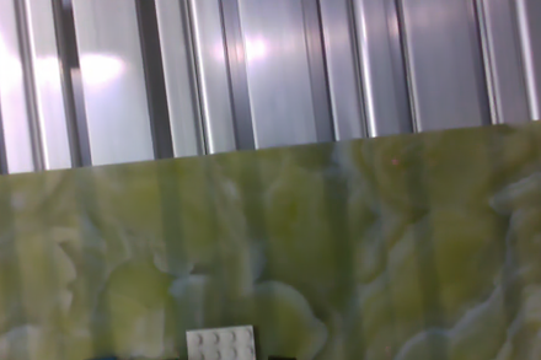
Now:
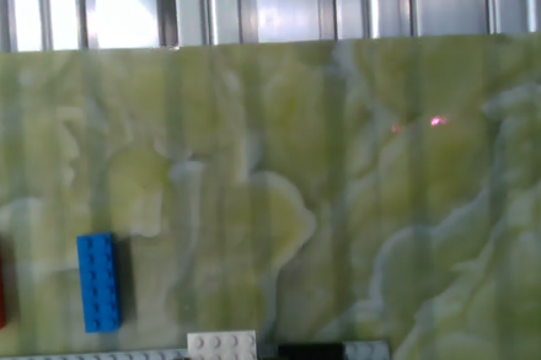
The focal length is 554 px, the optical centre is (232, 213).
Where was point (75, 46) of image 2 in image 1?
[68, 165]
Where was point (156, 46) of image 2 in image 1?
[151, 159]
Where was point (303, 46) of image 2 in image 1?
[300, 149]
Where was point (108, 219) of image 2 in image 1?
[110, 342]
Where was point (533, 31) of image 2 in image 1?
[536, 119]
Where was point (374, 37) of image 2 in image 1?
[373, 136]
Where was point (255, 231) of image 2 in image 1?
[263, 344]
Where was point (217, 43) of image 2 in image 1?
[213, 152]
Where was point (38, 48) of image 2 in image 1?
[30, 169]
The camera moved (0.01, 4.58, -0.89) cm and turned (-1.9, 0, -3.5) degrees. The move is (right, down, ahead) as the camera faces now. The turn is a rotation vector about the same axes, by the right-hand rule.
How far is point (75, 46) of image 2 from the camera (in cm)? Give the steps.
Match in image 1: (68, 165)
Lens distortion: small
Corrected for the turn = (68, 165) rotated by (1.9, 0, 3.5) degrees = (71, 136)
Shift in y = 136 - 46 = 90 px
Pixels from centre = 136 - 213 = -77 px
Depth = (focal length × move down - pixels from centre × move ahead) / shift = (554 × 4.58 - (-77) × (-0.89)) / 90 = (2537.32 - 68.53) / 90 = 2468.79 / 90 = 27.4 cm
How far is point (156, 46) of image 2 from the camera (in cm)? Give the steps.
Match in image 1: (151, 159)
Lens distortion: small
Corrected for the turn = (151, 159) rotated by (1.9, 0, 3.5) degrees = (155, 136)
Shift in y = 136 - 46 = 90 px
Pixels from centre = 136 - 213 = -77 px
Depth = (focal length × move down - pixels from centre × move ahead) / shift = (554 × 4.58 - (-77) × (-0.89)) / 90 = (2537.32 - 68.53) / 90 = 2468.79 / 90 = 27.4 cm
